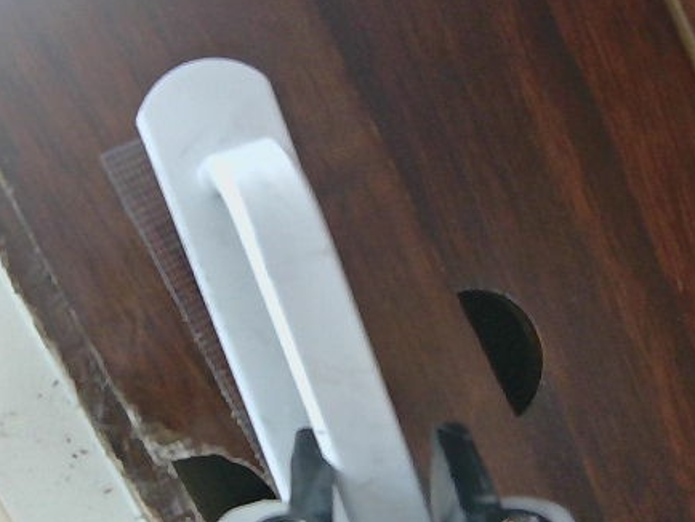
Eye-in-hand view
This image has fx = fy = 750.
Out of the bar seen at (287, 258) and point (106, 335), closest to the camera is the bar seen at (287, 258).
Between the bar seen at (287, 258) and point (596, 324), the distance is 108 mm.
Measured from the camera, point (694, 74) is 216 mm away.
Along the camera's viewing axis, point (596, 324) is 211 mm out.
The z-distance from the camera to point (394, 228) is 198 mm.
